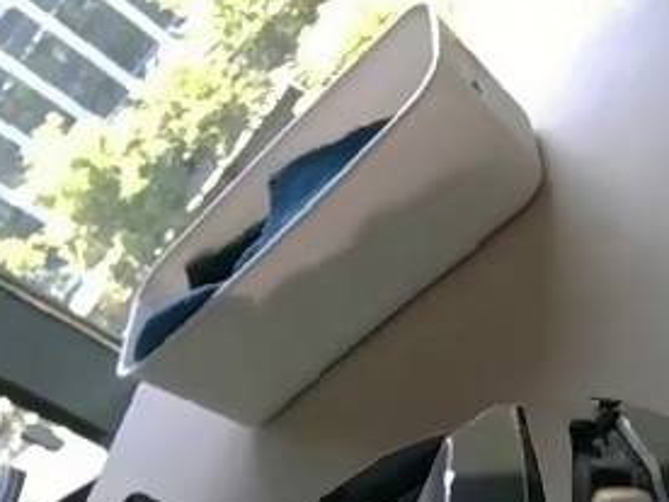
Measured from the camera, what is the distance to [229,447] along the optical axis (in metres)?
0.631

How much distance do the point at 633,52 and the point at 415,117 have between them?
156 mm

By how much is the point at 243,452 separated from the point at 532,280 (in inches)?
9.31

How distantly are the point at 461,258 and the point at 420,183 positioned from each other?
66 millimetres

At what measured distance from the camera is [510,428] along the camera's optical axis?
84 millimetres

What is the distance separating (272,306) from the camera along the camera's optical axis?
1.702 ft

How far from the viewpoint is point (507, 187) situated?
47.3cm

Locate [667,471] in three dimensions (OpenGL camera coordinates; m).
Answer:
(0.027, -0.018, -0.074)

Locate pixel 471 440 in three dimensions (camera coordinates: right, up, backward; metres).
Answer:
(0.012, -0.016, -0.082)

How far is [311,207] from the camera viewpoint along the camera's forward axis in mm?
476

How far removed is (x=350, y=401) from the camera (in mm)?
543

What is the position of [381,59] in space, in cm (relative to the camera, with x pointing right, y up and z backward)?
(2.6, 9.8, -52.2)

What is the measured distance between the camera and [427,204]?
18.54 inches

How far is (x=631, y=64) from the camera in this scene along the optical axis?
0.515 meters

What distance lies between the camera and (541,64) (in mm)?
601
